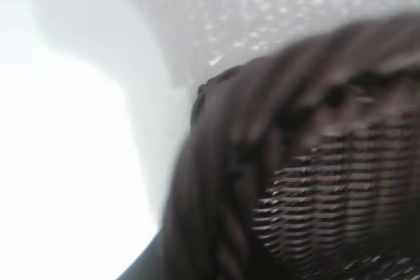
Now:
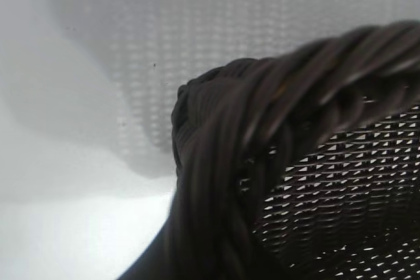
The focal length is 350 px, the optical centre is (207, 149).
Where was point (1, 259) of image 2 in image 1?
out of view
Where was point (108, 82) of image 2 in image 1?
[178, 83]
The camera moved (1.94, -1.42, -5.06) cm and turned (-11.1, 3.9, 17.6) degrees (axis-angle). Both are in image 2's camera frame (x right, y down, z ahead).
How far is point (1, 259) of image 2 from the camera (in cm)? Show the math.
Match in image 1: out of view, so can't triangulate
Estimated depth ≈ 22.0 cm
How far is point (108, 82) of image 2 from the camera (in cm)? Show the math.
Match in image 1: (178, 83)
Lens distortion: small
With the camera's turn undone = (178, 83) rotated by (11.1, -3.9, -17.6) degrees = (121, 26)
Parallax in y = 26 - 82 = -56 px
Pixels from centre = 26 - 149 = -123 px
Depth = (focal length × move down - pixels from centre × move ahead) / parallax = (350 × (-1.42) - (-123) × (-5.06)) / (-56) = (-497 - 622.38) / (-56) = -1119.38 / (-56) = 20.0 cm
